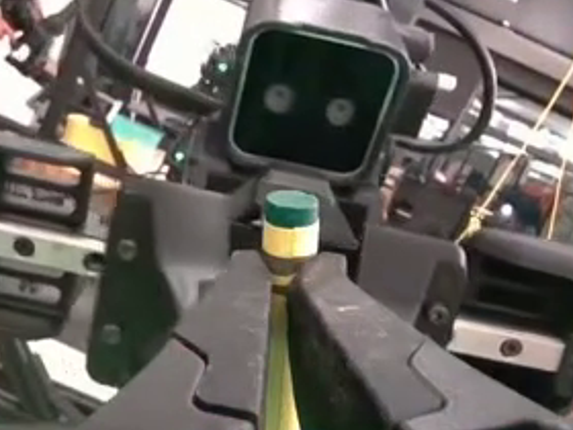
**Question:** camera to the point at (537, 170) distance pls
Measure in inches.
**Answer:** 168.5in

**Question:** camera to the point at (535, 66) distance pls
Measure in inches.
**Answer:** 163.6in

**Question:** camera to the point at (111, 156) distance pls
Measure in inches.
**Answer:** 69.0in

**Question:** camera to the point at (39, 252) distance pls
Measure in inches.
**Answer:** 7.2in

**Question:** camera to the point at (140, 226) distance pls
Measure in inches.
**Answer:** 6.7in

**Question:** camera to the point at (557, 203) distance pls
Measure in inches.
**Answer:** 170.3in

